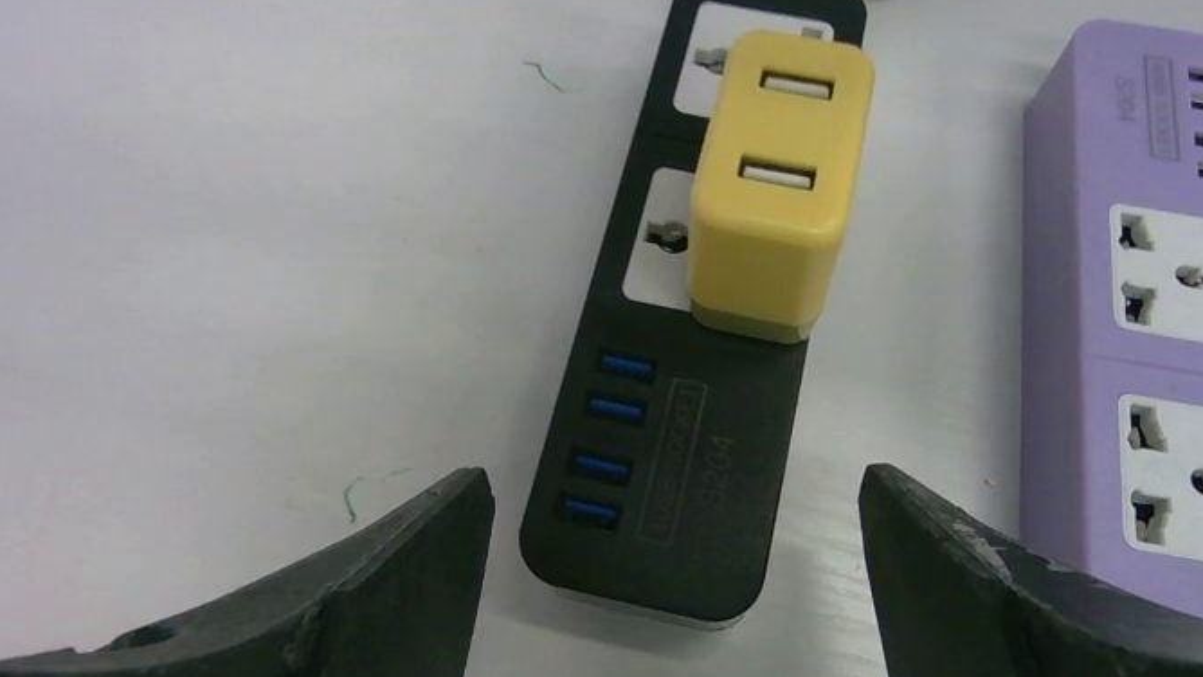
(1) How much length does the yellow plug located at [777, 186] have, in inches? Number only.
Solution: 2.2
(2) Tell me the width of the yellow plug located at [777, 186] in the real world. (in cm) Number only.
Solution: 2.6
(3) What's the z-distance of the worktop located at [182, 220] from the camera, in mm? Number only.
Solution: 211
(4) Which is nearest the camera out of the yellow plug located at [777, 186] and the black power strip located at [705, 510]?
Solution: yellow plug
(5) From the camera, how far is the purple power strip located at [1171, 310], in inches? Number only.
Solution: 6.8
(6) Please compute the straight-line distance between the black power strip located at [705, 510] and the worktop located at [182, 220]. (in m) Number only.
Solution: 0.169
